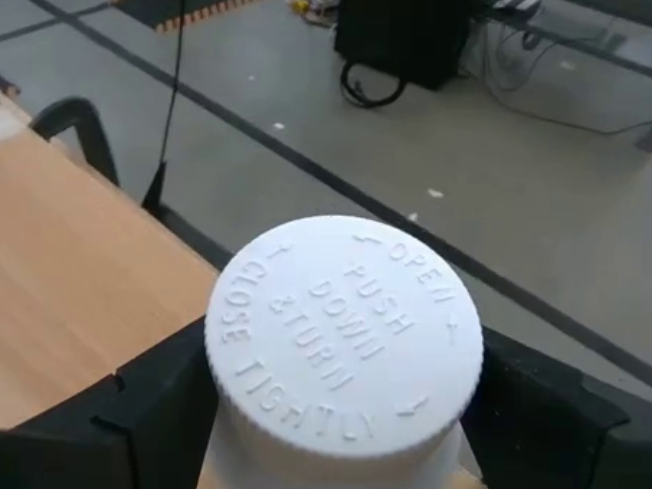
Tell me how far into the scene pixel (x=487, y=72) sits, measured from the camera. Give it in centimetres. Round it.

Approximately 263 cm.

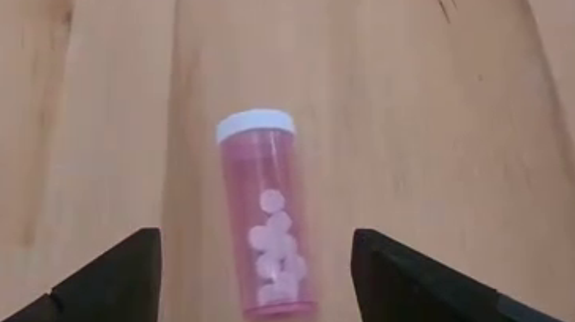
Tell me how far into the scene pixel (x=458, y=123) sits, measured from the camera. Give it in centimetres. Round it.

Approximately 19 cm.

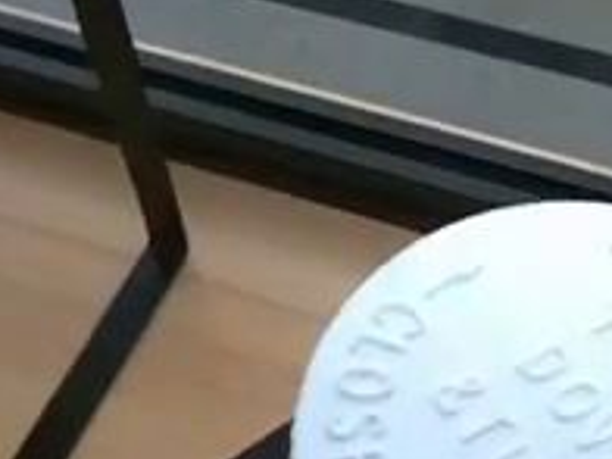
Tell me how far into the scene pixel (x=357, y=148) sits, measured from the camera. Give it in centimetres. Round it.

Approximately 28 cm.

